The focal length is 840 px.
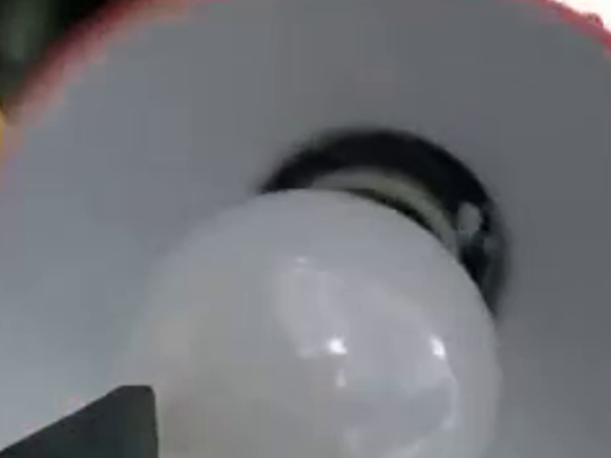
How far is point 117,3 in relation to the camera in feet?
0.801

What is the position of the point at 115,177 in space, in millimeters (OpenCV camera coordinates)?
(-32, -8, 142)

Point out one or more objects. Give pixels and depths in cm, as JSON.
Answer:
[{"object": "lightbulb", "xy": [314, 412], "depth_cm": 11.7}]

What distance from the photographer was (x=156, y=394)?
0.403ft

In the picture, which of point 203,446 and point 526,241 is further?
point 526,241

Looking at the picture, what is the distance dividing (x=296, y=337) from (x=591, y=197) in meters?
0.066

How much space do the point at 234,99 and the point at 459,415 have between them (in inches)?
2.50

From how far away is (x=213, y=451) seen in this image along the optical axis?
0.120m

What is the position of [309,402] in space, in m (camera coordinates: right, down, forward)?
(0.001, 0.025, 0.117)

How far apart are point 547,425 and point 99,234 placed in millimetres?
95

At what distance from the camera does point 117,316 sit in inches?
5.93

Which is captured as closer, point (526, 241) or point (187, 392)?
point (187, 392)

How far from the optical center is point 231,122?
0.146 m

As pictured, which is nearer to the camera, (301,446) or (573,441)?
(301,446)

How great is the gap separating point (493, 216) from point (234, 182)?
5.3cm

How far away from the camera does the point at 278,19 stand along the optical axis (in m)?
0.130

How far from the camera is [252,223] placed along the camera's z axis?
0.125 m

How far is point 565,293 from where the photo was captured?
6.46 inches
